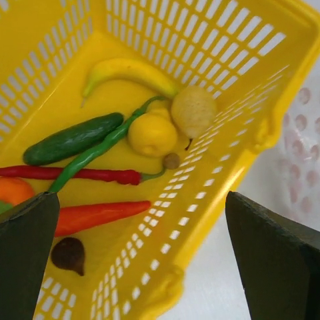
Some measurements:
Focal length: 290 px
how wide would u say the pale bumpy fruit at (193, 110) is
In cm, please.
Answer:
7.4 centimetres
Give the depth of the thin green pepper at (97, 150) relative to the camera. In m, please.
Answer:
0.443 metres
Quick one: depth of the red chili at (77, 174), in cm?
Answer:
45.6 centimetres
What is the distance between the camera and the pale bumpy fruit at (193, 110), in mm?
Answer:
439 millimetres
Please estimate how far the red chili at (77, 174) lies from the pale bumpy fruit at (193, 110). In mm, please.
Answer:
207 millimetres
